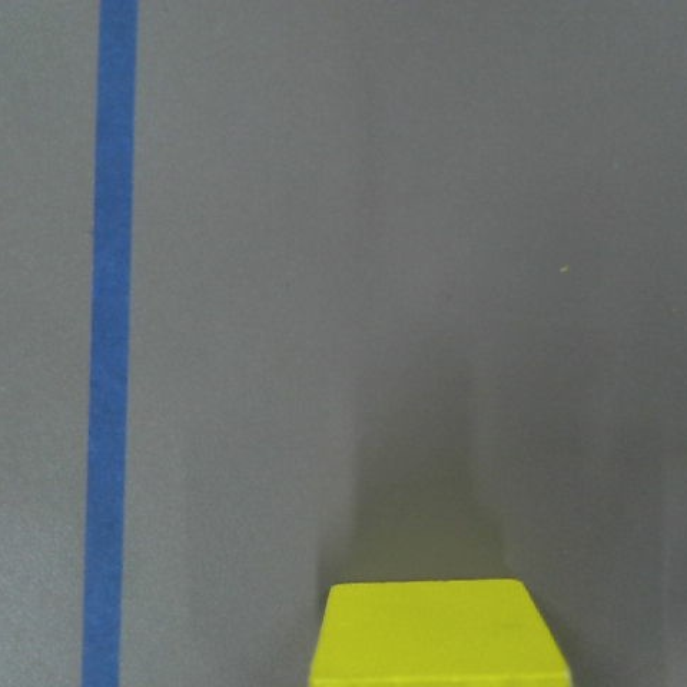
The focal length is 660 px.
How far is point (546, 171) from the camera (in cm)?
17.2
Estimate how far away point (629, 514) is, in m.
0.17
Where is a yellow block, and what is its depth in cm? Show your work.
Position in the image: (464, 633)
Opposite edges: (321, 633), (548, 633)
Apparent span = 548 - 321 = 227 px
Real span ≈ 4.9 cm
Distance from the camera = focal length · real span / apparent span = 660 · 4.9 / 227 = 14.2 cm
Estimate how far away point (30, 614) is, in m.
0.18
